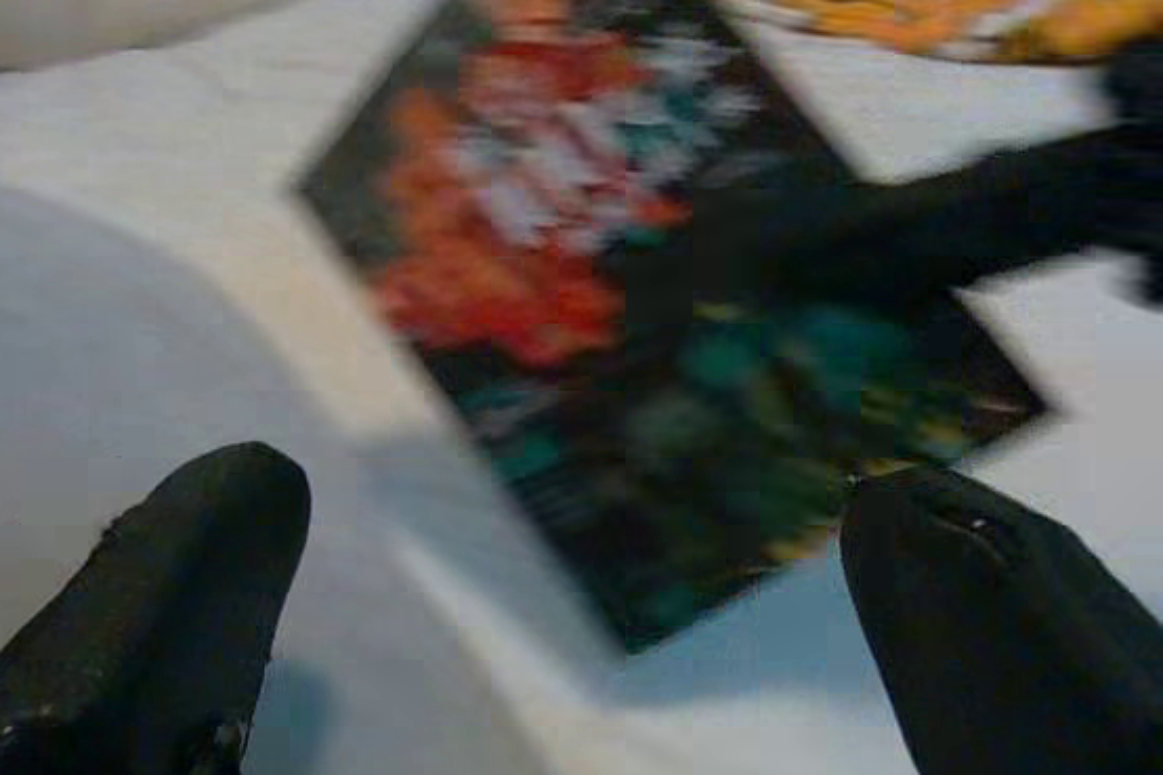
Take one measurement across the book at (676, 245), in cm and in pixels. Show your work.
Actual span: about 14.4 cm
Edges: (455, 407), (823, 139)
Span in the image = sqrt((823 - 455)^2 + (407 - 139)^2) = 455 px
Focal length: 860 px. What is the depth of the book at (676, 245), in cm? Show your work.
Depth = focal length * actual span / span in the image = 860 * 14.4 / 455 = 27.2 cm
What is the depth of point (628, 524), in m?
0.28
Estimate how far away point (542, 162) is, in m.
0.27
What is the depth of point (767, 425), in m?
0.26
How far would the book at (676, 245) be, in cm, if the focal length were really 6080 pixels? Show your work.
Depth = focal length * actual span / span in the image = 6080 * 14.4 / 455 = 192.4 cm
